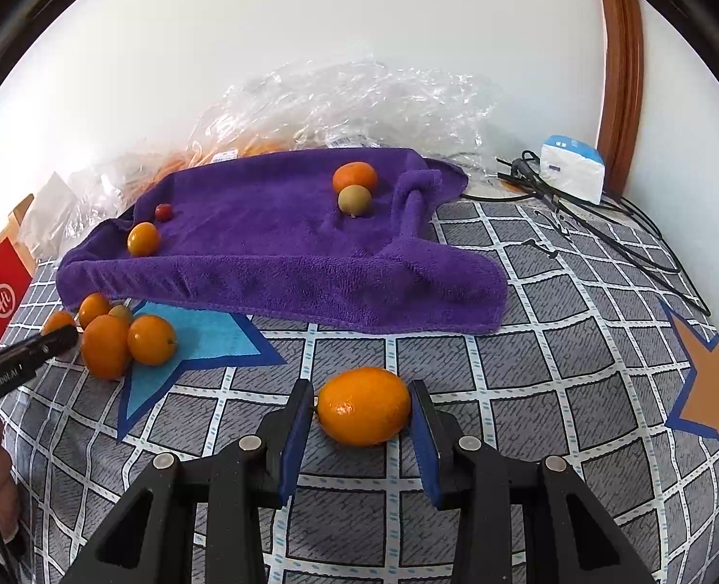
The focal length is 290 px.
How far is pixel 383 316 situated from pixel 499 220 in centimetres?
14.9

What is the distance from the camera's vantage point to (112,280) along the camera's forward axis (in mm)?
180

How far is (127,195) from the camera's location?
1.007 feet

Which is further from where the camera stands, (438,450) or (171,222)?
(171,222)

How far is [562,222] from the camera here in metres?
0.232

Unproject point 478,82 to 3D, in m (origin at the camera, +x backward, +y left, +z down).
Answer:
(-0.284, -0.150, -0.271)

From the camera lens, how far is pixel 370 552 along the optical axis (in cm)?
7.6

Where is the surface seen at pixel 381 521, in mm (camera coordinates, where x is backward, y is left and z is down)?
(-86, -8, 85)

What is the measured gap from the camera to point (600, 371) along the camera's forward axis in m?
0.112

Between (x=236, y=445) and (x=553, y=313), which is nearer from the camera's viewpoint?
(x=236, y=445)

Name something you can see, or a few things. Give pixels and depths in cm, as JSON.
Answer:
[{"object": "oval orange fruit", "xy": [363, 406], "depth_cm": 9.9}]

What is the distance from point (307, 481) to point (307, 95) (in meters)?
0.444

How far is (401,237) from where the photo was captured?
0.528 ft

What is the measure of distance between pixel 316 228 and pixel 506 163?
0.970ft

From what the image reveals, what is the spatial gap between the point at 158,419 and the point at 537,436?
0.616ft

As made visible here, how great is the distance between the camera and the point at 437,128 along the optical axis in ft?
1.120

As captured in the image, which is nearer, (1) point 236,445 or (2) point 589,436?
(1) point 236,445

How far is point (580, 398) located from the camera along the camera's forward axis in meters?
0.107
